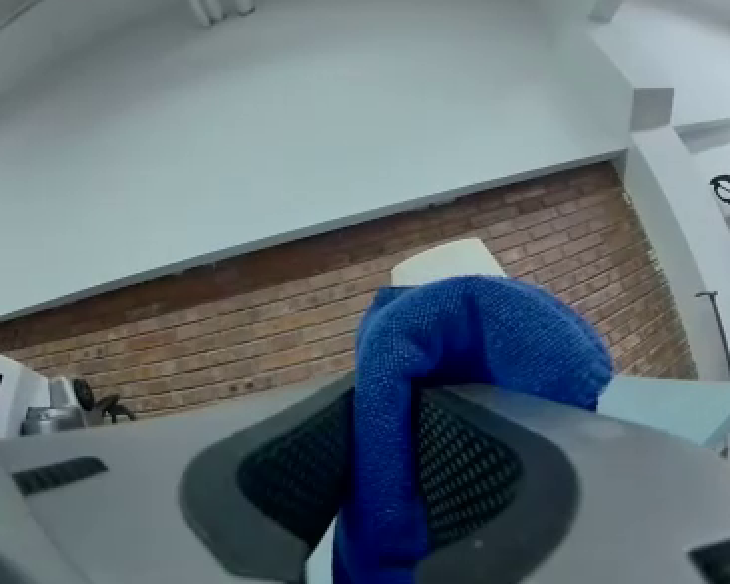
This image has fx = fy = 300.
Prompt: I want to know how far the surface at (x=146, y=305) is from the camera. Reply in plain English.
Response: Along the camera's viewing axis, the surface at (x=146, y=305) is 111.5 cm out.

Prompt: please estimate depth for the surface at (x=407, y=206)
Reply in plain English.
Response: The image puts the surface at (x=407, y=206) at a depth of 106.7 cm.

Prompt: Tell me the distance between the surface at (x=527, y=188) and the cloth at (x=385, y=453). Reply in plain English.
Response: Between the surface at (x=527, y=188) and the cloth at (x=385, y=453), the distance is 137.3 cm.

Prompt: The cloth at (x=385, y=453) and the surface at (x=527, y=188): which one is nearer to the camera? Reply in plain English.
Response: From the camera's viewpoint, the closer of the cloth at (x=385, y=453) and the surface at (x=527, y=188) is the cloth at (x=385, y=453).

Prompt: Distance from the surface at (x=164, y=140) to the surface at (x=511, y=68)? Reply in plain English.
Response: The vector from the surface at (x=511, y=68) to the surface at (x=164, y=140) has a length of 167.2 cm.

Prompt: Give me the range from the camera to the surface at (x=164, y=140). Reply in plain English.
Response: The surface at (x=164, y=140) is at a depth of 106.7 cm.

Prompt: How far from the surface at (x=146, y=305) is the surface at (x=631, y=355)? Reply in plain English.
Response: The surface at (x=631, y=355) and the surface at (x=146, y=305) sit about 205.0 cm from each other.

